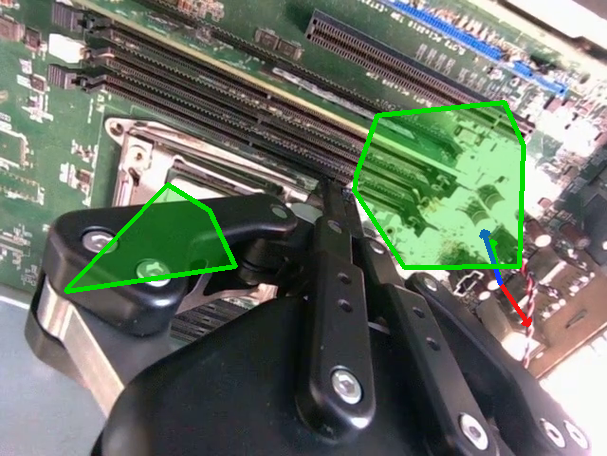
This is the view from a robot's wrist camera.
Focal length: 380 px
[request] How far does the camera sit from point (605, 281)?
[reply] around 15 centimetres
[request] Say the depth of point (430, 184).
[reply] around 15 centimetres
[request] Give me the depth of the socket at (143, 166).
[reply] around 16 centimetres
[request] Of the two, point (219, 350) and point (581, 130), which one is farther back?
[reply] point (581, 130)
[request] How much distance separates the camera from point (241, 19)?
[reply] around 13 centimetres
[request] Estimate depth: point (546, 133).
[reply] around 15 centimetres
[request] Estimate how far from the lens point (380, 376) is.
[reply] around 8 centimetres
